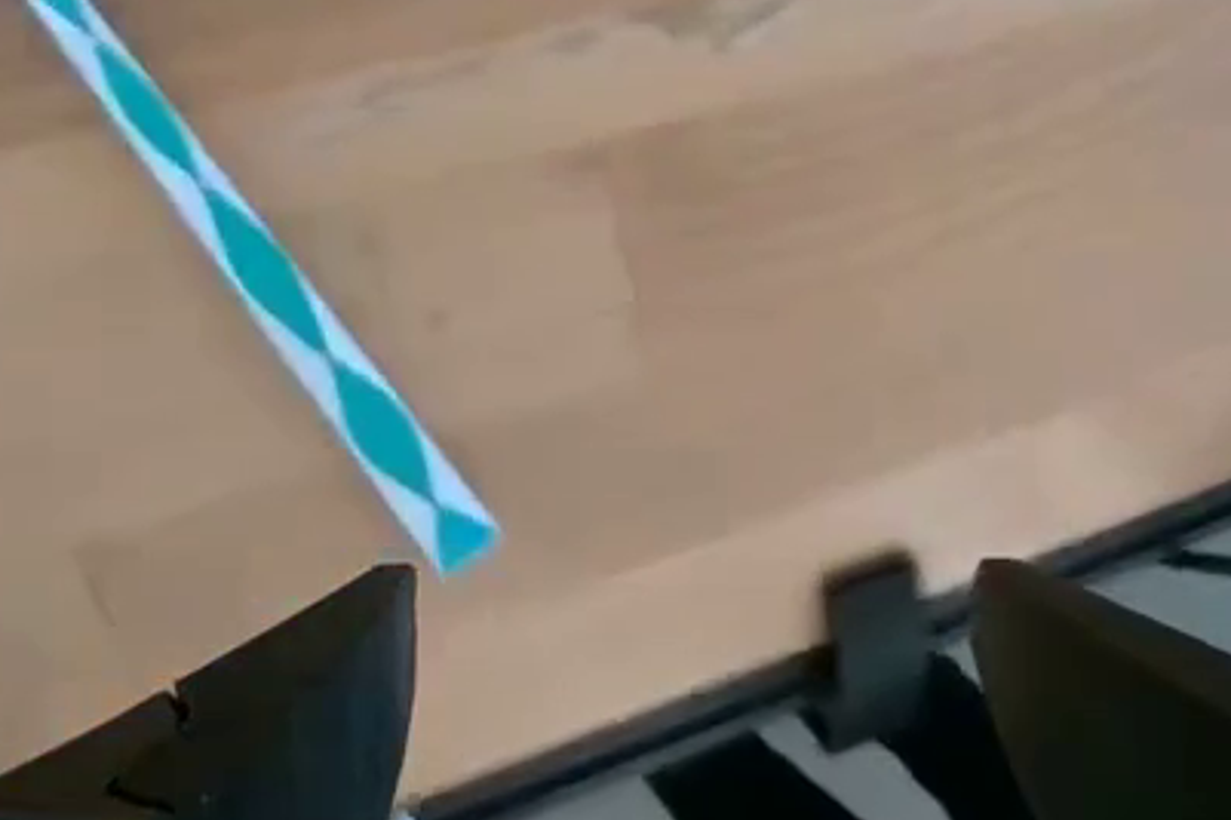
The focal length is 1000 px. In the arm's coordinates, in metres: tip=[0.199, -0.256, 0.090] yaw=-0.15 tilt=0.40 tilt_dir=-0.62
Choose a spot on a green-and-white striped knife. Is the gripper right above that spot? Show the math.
Green-and-white striped knife: pixel (440, 508)
Going straight down, the gripper lands at: (473, 279)
Offset right in the image ≈ -0.012 m
Offset up in the image ≈ -0.044 m
Image right, in the arm's axes = (cos(yaw), sin(yaw)) = (cos(-0.15), sin(-0.15)) = (0.989, -0.149)
Image up, in the arm's axes = (-sin(yaw), cos(yaw)) = (0.149, 0.989)
Move = offset right × image right + offset up × image up = -0.012 × (0.989, -0.149) + (-0.044) × (0.149, 0.989) = (-0.018, -0.042) m
Goal = tip + move = (0.199, -0.256) + (-0.018, -0.042) = (0.181, -0.298) m
Distance to move = √((-0.018)² + (-0.042)²) = 0.046 m
Lined up (within 0.02 m)? 0.046 ≥ 0.02, so no
